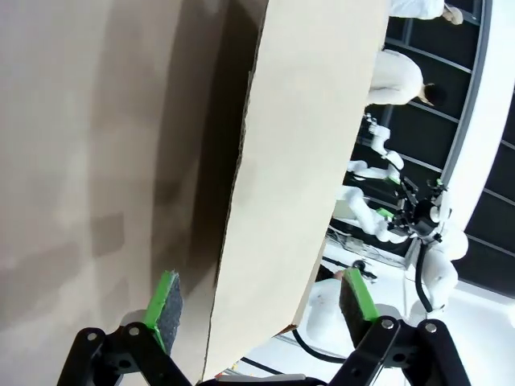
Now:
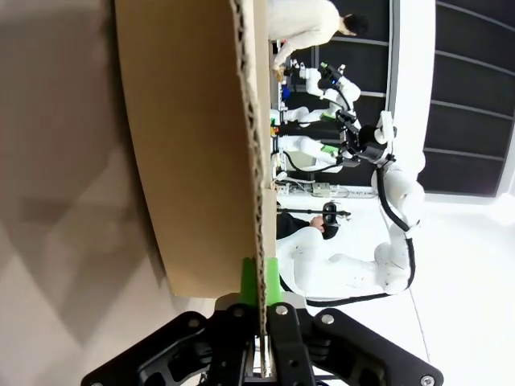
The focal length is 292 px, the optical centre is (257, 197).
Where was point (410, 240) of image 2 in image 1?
[430, 321]
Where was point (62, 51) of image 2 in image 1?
[193, 42]
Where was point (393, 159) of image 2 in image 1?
[439, 239]
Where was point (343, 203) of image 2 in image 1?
[372, 265]
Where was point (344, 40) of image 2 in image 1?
[419, 107]
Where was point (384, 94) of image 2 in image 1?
[441, 170]
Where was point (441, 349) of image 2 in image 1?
out of view
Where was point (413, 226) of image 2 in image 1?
[436, 309]
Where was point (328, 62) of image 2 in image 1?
[398, 124]
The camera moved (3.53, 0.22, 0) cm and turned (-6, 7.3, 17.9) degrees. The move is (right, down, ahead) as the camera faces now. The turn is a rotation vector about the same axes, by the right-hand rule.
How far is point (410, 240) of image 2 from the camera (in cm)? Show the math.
In image 1: (430, 321)
Lens distortion: too large to triangulate
Depth ≈ 79.8 cm
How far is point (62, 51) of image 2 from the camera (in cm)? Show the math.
In image 1: (193, 42)
Lens distortion: too large to triangulate
Depth ≈ 13.3 cm
